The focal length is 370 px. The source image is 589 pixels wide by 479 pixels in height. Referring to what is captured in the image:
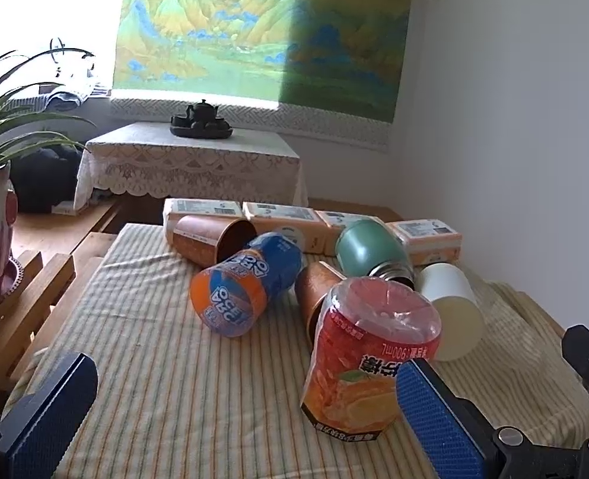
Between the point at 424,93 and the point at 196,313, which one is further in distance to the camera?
the point at 424,93

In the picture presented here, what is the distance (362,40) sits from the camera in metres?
1.67

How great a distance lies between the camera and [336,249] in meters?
0.48

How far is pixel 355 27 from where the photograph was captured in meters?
1.63

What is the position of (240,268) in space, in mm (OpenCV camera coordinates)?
(-47, 25, 315)

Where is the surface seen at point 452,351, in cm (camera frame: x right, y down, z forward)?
(16.3, 11.1, 33.4)

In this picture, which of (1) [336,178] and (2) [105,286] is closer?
(2) [105,286]

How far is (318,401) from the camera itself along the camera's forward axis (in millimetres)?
237

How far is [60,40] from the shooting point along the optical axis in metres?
1.77

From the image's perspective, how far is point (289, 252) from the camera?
37.7 centimetres

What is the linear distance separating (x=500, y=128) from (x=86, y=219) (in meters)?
1.61

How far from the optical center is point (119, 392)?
23.0 centimetres

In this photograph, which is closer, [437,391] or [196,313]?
[437,391]

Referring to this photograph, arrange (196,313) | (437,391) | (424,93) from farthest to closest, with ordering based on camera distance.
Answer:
(424,93) → (196,313) → (437,391)

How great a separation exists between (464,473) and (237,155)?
1120mm

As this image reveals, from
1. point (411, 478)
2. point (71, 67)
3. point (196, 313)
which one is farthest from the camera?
point (71, 67)

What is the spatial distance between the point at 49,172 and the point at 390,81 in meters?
1.69

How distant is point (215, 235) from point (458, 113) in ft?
4.71

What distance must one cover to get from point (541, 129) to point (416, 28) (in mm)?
1051

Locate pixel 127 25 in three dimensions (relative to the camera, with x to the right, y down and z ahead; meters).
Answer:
(-0.789, -1.075, 1.440)

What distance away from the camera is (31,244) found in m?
0.97

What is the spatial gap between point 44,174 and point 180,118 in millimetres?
586

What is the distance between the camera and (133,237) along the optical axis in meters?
0.47
